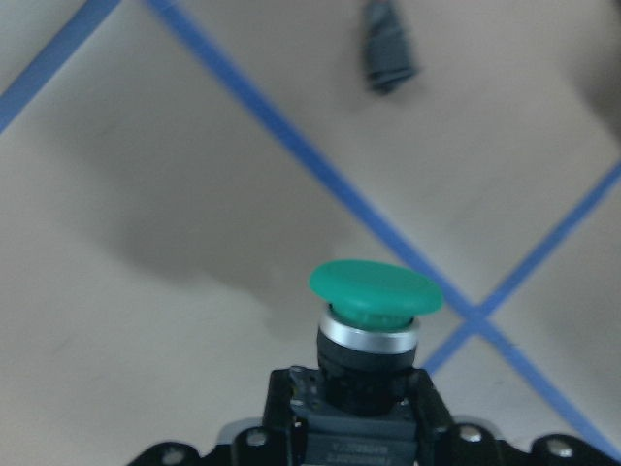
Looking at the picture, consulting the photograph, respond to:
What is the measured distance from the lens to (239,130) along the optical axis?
7.96 inches

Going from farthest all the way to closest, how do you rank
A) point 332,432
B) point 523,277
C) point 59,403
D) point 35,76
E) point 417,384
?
point 523,277
point 59,403
point 35,76
point 417,384
point 332,432

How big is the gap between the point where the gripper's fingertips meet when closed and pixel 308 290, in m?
0.069

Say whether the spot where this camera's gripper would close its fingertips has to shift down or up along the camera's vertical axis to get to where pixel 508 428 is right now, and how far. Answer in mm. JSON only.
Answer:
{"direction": "down", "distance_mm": 51}

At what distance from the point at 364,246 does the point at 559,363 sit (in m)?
0.133

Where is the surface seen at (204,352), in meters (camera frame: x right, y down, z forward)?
(-0.053, 0.057, 0.218)

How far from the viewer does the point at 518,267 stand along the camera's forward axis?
0.236 metres

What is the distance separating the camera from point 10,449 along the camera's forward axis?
20.9 cm

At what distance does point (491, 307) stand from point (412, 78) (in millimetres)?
124

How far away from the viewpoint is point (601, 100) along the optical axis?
0.742 ft

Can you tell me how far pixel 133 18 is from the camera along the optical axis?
0.599 ft

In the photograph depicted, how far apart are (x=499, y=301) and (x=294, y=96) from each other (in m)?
0.148

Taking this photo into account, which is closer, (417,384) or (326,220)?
(417,384)

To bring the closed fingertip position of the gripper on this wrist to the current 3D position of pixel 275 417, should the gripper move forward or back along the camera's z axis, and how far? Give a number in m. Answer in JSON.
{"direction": "back", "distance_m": 0.036}

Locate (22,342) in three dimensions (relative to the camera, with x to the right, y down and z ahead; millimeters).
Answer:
(-131, 48, 202)

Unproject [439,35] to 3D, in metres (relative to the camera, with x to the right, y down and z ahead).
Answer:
(0.058, -0.092, 0.207)

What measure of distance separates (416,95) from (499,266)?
9.7cm

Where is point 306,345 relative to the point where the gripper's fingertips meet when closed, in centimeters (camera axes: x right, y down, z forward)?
(-1.6, -0.3, 6.4)

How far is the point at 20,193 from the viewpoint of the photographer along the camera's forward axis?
190 millimetres

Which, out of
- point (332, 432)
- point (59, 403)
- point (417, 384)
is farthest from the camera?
point (59, 403)

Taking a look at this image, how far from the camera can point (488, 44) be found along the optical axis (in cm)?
21.1

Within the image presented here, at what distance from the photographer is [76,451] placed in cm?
21.6

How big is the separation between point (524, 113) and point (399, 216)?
80 mm

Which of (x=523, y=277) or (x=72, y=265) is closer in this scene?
(x=72, y=265)

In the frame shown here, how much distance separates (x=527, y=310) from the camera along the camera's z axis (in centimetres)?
24.1

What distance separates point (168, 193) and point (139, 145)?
0.024 metres

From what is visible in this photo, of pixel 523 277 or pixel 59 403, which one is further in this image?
pixel 523 277
